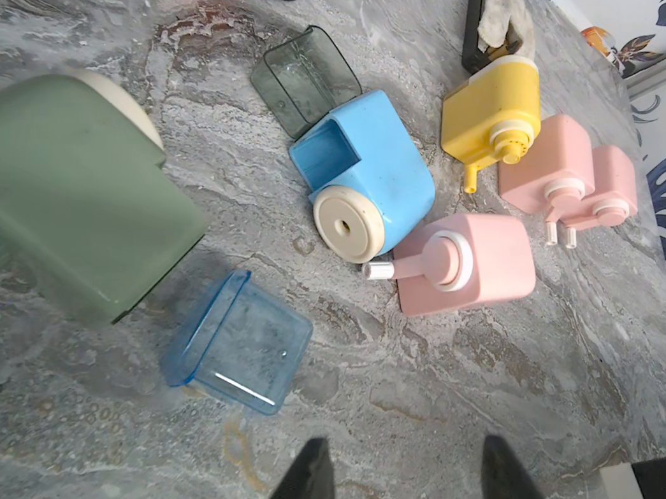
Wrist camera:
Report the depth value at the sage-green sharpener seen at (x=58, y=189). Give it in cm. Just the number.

16.6

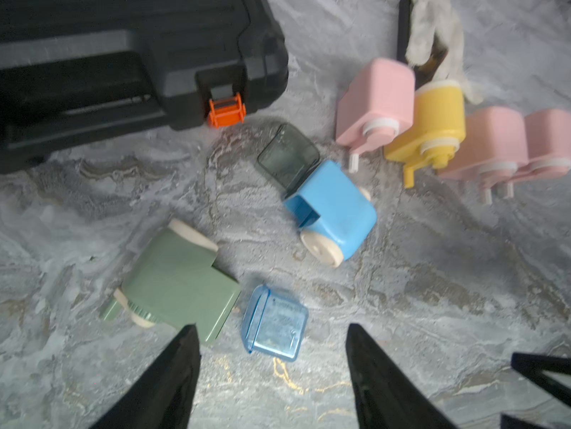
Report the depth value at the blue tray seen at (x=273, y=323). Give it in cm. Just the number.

22.8

